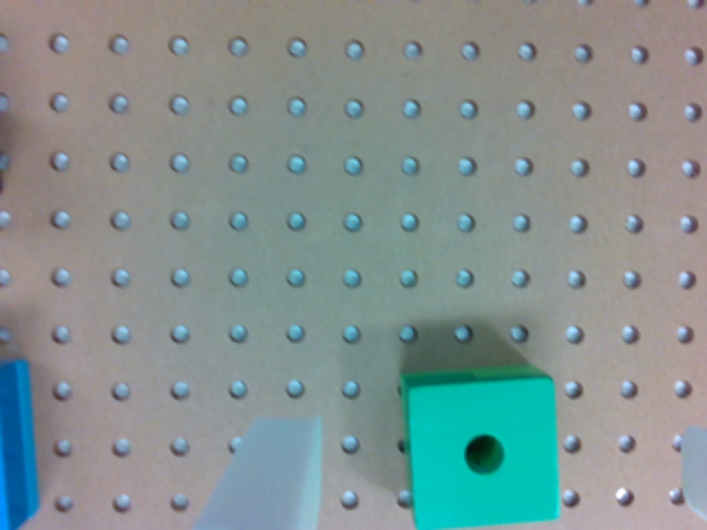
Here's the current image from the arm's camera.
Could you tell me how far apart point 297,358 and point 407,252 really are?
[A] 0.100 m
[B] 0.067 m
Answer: [B] 0.067 m
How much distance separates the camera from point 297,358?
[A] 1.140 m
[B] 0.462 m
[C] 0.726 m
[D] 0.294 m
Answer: [D] 0.294 m
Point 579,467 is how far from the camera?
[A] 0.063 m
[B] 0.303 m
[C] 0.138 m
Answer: [B] 0.303 m
